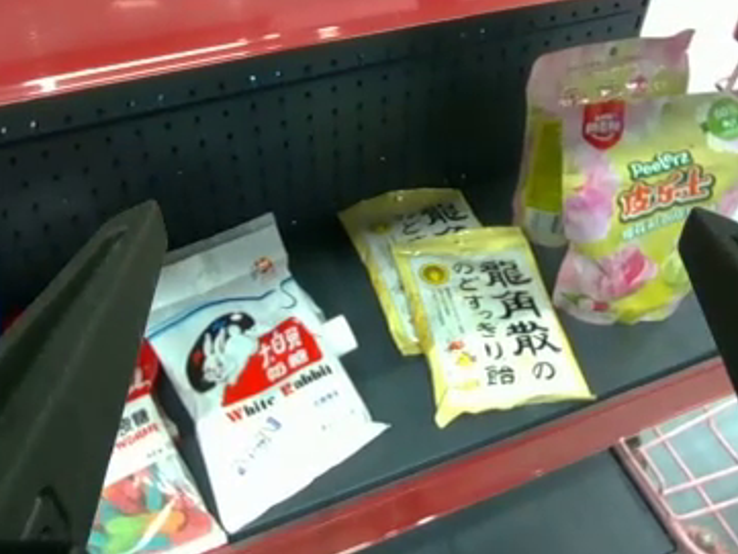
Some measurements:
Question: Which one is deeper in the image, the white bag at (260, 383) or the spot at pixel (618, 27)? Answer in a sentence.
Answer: The spot at pixel (618, 27) is further away.

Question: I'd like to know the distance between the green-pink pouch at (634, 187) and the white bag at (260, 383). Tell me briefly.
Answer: 0.33 metres

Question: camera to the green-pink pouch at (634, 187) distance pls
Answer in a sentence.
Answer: That's 0.52 metres.

